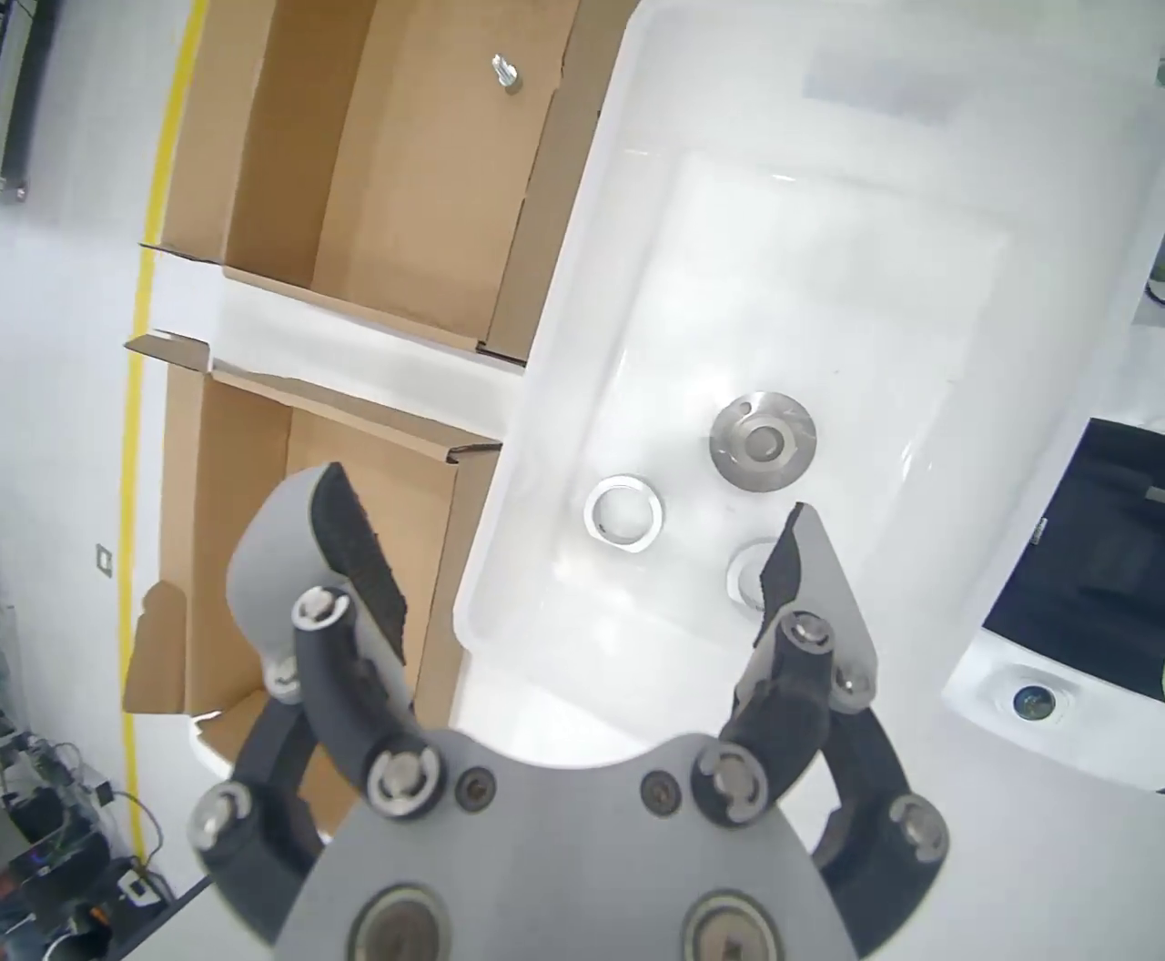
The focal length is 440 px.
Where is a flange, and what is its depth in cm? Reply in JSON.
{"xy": [762, 441], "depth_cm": 22.9}
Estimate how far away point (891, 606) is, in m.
0.238
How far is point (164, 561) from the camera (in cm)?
52.5
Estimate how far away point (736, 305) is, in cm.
24.4
